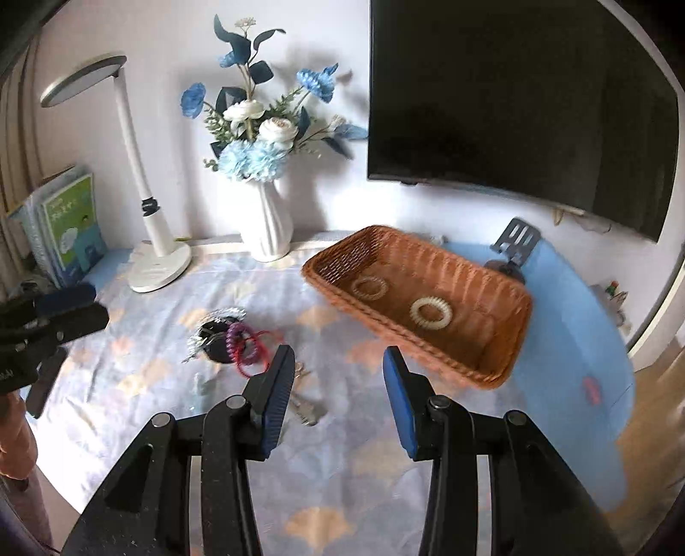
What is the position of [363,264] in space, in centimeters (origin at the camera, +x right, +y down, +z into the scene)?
(3.7, -3.3, 43.1)

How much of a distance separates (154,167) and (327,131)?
39.1 centimetres

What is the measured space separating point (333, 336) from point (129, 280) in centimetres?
44.4

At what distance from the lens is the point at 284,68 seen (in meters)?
0.332

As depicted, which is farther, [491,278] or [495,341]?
[491,278]

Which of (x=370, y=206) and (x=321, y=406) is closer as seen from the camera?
(x=321, y=406)

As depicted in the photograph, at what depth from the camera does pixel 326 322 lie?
361 mm

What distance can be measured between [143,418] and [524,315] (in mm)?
494

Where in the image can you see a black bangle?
(216, 336)

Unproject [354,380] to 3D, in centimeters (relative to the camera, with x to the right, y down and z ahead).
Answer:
(1.6, 11.1, 28.9)

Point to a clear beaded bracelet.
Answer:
(370, 287)

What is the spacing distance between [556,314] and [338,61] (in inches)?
22.95

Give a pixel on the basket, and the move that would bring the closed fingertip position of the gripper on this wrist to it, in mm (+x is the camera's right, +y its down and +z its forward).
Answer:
(507,317), offset (238, 11, 191)

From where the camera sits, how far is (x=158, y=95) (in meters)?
0.333

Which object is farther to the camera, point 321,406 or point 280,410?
point 321,406

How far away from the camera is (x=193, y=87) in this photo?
285mm

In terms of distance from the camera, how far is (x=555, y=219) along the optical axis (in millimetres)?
470

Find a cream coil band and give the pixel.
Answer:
(430, 312)

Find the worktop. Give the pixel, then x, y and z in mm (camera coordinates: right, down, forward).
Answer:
(364, 462), at (23, 174, 213)

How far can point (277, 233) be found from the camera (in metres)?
0.434

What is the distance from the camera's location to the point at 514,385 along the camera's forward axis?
0.870 feet

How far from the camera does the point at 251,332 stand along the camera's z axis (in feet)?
1.019
